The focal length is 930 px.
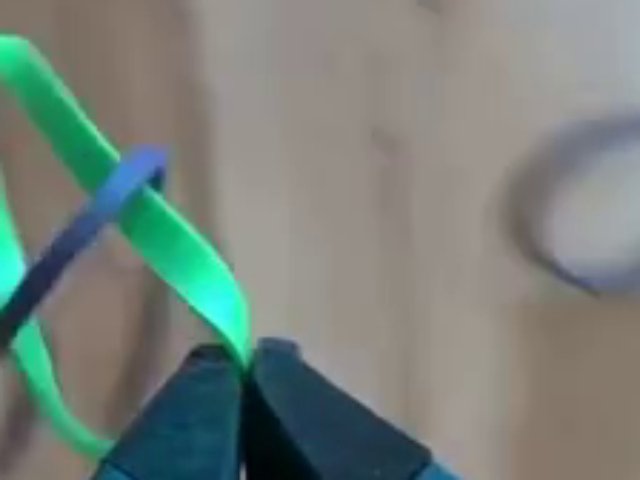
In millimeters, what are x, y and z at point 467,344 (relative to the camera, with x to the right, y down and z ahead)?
(27, 20, 184)

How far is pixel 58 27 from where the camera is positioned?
0.14 meters

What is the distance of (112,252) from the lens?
0.515 ft

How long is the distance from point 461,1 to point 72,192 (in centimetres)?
7.2

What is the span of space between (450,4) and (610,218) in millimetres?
53

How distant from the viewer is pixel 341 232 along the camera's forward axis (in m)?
0.17

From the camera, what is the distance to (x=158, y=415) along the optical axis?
82 millimetres

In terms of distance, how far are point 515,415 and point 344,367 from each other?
1.51 inches

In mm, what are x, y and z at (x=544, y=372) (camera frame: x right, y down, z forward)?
(42, 26, 192)

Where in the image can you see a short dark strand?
(75, 255)

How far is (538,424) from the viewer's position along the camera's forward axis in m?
0.20

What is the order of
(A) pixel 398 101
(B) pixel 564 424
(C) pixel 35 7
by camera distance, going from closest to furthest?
(C) pixel 35 7
(A) pixel 398 101
(B) pixel 564 424

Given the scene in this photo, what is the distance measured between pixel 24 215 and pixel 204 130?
3.4 centimetres

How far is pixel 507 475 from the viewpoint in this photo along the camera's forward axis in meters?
0.20

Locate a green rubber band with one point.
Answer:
(55, 195)

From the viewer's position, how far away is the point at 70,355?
6.37 inches

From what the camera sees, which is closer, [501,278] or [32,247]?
[32,247]

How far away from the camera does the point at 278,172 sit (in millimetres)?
160

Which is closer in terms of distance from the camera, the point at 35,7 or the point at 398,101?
the point at 35,7
